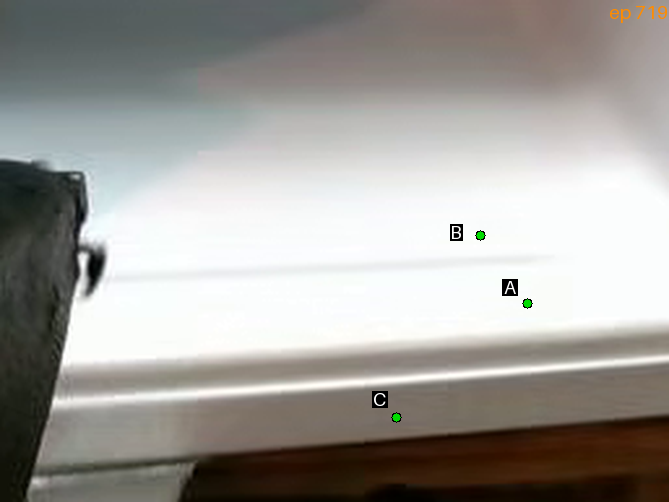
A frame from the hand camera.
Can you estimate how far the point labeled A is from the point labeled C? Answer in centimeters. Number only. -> 4.8
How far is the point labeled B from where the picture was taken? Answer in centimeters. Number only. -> 31.2
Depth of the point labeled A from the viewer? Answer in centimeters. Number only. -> 29.1
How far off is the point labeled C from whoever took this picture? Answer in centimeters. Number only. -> 27.8
